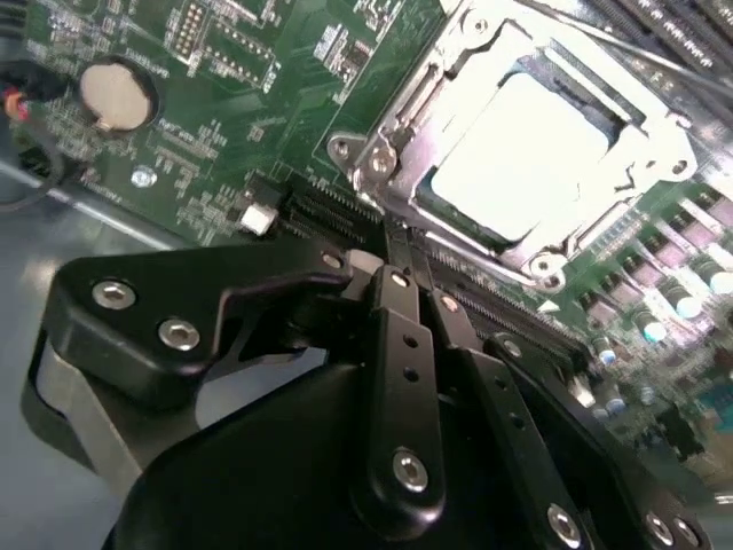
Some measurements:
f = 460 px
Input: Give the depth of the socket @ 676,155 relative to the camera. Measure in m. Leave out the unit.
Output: 0.142
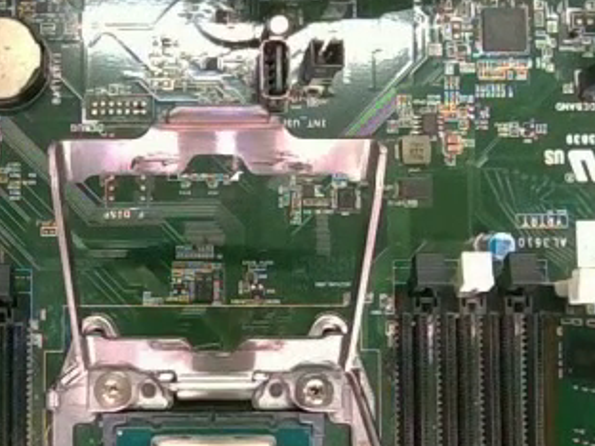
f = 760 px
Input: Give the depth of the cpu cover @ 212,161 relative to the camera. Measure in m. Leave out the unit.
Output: 0.177
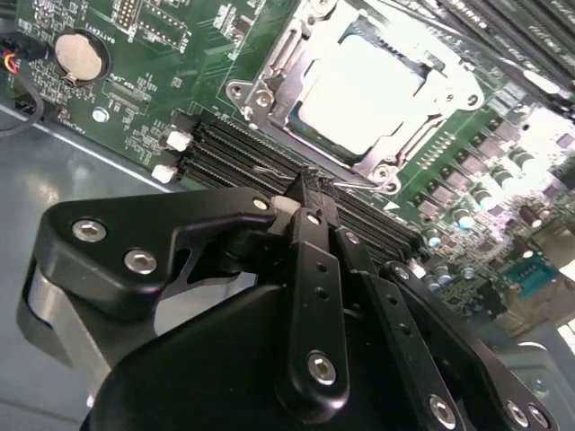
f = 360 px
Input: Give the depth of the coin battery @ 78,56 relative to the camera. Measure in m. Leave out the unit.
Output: 0.154
